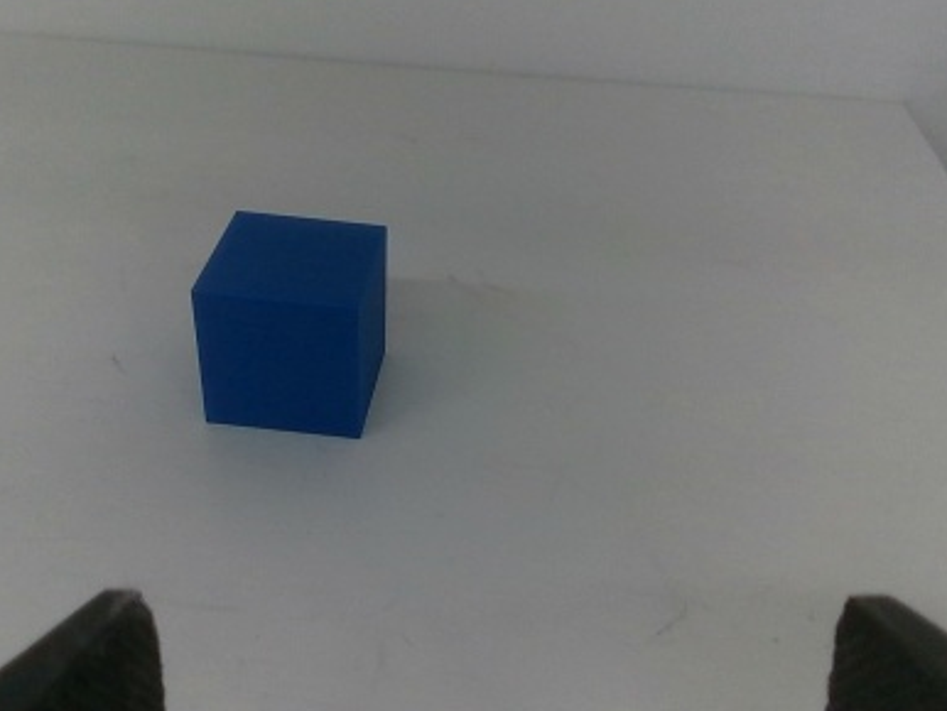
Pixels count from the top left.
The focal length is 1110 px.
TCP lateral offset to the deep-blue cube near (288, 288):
left by 56 mm
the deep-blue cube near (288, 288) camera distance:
343 mm
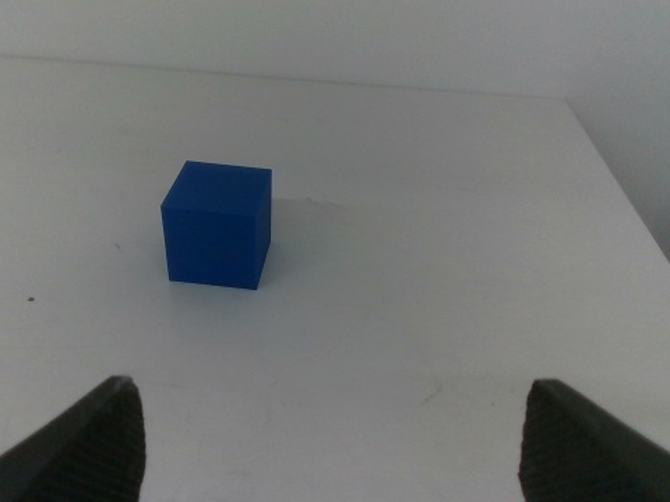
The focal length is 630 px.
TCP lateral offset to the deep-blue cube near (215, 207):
left by 56 mm
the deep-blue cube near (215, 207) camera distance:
340 mm
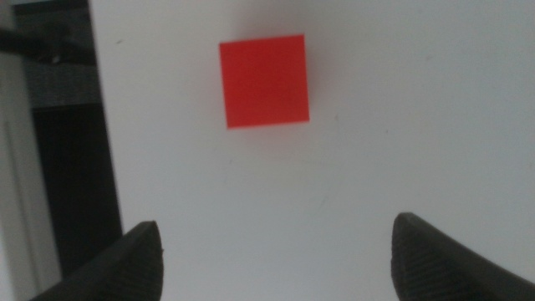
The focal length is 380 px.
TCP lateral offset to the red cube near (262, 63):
left by 6 mm
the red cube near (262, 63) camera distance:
213 mm
